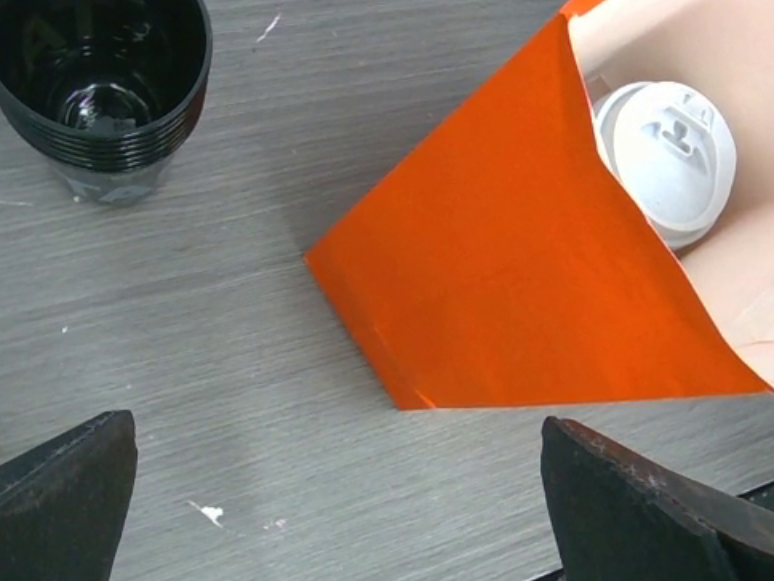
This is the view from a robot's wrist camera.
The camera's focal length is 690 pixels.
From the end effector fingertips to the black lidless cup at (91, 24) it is 0.26 meters.
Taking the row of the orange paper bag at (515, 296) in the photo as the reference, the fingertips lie below it.
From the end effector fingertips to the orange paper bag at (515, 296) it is 0.12 meters.
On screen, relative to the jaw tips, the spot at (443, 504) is lower.
